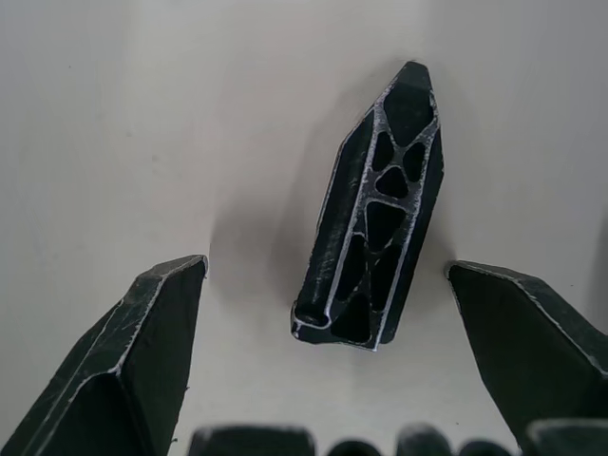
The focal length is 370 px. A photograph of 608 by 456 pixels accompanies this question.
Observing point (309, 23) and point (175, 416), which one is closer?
point (175, 416)

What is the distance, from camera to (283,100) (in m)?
0.10

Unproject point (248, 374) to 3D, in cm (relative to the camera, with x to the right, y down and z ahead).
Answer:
(-1.7, 4.3, 11.0)

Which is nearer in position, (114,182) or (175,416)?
(175,416)

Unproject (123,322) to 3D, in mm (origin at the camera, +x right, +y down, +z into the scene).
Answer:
(-32, 16, 65)

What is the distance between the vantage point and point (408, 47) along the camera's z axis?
100 millimetres

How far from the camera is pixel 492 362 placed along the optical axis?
85 millimetres

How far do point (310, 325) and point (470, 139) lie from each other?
0.212 ft

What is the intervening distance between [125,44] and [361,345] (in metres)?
0.11

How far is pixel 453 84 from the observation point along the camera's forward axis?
0.10 meters

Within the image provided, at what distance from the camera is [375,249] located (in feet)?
0.29

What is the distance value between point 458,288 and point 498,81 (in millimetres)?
56

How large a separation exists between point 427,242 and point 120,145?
0.09 meters

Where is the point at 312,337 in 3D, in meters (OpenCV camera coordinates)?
(0.001, 0.027, 0.092)

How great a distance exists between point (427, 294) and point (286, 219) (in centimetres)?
4.4

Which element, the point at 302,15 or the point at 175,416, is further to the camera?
the point at 302,15

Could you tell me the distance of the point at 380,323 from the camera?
9.2cm

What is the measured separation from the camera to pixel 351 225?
0.279 feet

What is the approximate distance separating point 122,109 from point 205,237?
0.146 feet

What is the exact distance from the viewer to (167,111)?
0.353 feet

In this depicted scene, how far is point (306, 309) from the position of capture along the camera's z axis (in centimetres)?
9.1
